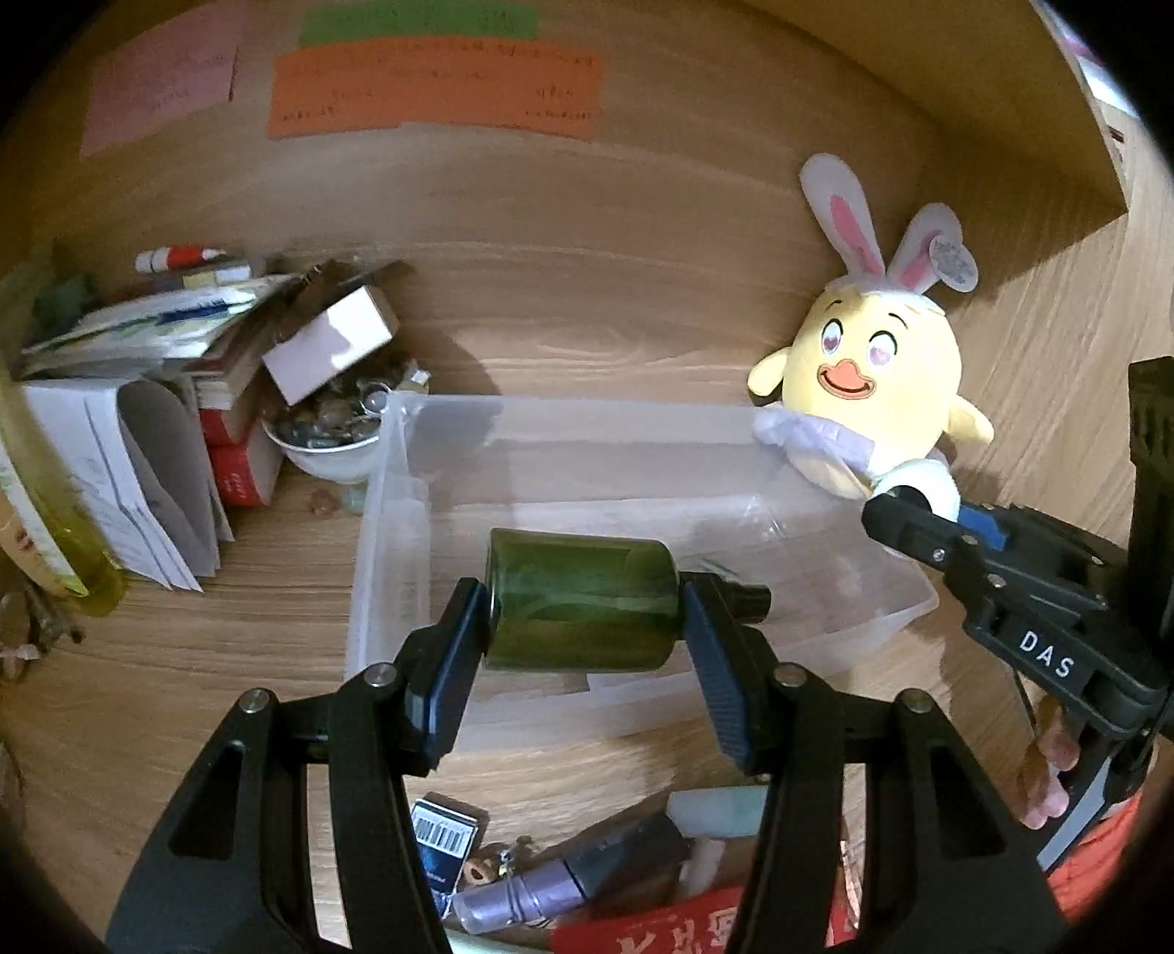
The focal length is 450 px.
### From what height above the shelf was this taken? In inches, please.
8.0

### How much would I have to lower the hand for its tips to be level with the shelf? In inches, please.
3.6

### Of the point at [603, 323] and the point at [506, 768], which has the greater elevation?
point at [603, 323]

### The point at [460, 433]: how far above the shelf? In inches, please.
2.2

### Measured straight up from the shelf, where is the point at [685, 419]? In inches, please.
2.6

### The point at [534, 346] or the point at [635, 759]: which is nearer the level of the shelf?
point at [635, 759]

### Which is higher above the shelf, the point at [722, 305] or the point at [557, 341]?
point at [722, 305]

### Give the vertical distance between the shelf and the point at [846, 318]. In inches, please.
5.4

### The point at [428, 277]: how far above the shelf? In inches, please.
4.3

